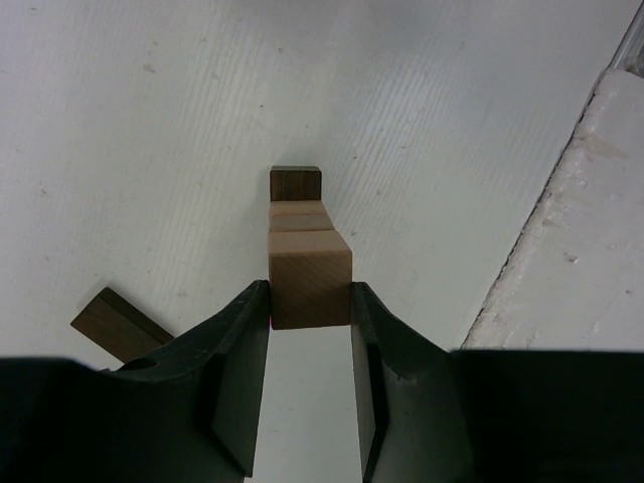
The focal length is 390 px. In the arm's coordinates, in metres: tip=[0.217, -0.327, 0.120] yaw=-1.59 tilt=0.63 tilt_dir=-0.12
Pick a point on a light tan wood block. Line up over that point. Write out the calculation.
Light tan wood block: pixel (309, 262)
Going straight down, the gripper lands at: (306, 309)
Error right in the image: about 0.002 m
Error up in the image: about 0.020 m
Image right, in the arm's axes = (cos(yaw), sin(yaw)) = (cos(-1.59), sin(-1.59)) = (-0.019, -1.000)
Image up, in the arm's axes = (-sin(yaw), cos(yaw)) = (1.000, -0.019)
Move = error right * image right + error up * image up = 0.002 * (-0.019, -1.000) + 0.020 * (1.000, -0.019) = (0.020, -0.002) m
Target = tip + move = (0.217, -0.327) + (0.020, -0.002) = (0.237, -0.329) m
Length of the move = sqrt(0.020^2 + (-0.002)^2) = 0.02010 m
Lined up already (within 0.02 m)? 0.02010 >= 0.02, so no
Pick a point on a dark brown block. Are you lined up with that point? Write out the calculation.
Dark brown block: pixel (111, 321)
Going straight down, the gripper lands at: (306, 309)
Error right in the image: about -0.125 m
Error up in the image: about -0.050 m
Image right, in the arm's axes = (cos(yaw), sin(yaw)) = (cos(-1.59), sin(-1.59)) = (-0.019, -1.000)
Image up, in the arm's axes = (-sin(yaw), cos(yaw)) = (1.000, -0.019)
Move = error right * image right + error up * image up = -0.125 * (-0.019, -1.000) + (-0.050) * (1.000, -0.019) = (-0.048, 0.126) m
Target = tip + move = (0.217, -0.327) + (-0.048, 0.126) = (0.169, -0.201) m
Length of the move = sqrt((-0.048)^2 + 0.126^2) = 0.135 m
Lined up (within 0.02 m)? 0.135 >= 0.02, so no
